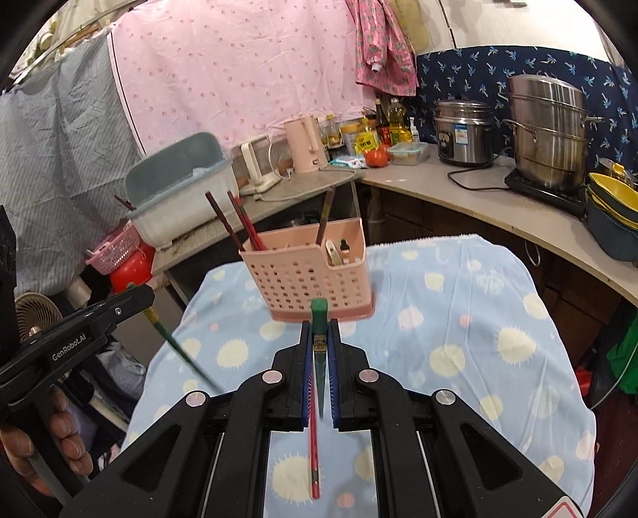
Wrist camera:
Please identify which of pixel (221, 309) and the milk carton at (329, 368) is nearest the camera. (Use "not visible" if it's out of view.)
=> not visible
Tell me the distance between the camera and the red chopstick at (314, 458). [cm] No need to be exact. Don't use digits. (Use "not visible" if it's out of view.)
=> Twenty-three centimetres.
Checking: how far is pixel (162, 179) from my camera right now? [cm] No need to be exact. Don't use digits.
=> Seventy-eight centimetres.
